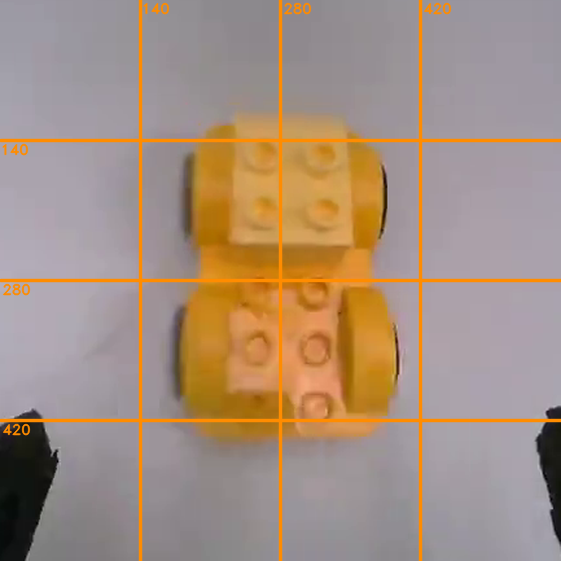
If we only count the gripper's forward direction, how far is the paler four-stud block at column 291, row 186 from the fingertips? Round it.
3 in

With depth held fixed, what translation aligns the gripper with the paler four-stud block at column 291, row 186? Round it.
left: 0 in, up: 1 in

